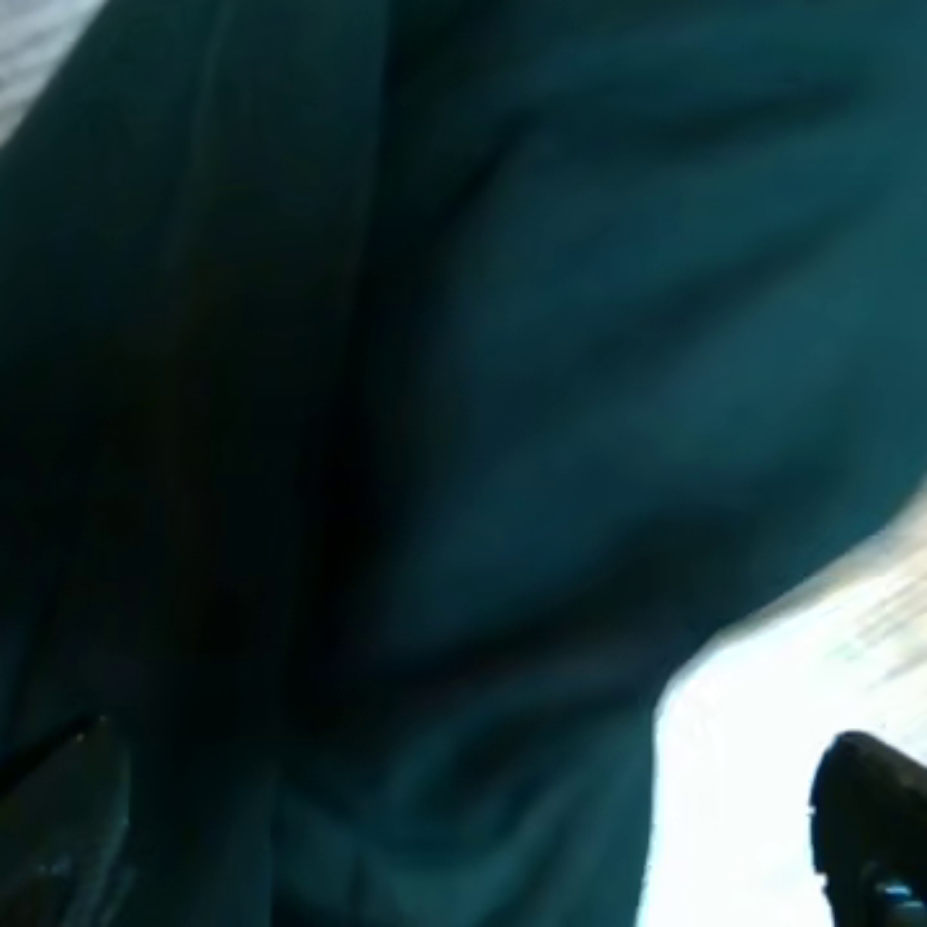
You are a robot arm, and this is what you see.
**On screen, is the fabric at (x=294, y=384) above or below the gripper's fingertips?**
Above.

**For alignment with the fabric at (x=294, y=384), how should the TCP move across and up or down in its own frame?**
Left by 32 millimeters; up by 20 millimeters.

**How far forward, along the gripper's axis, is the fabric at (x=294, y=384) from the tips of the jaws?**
Approximately 69 millimeters.

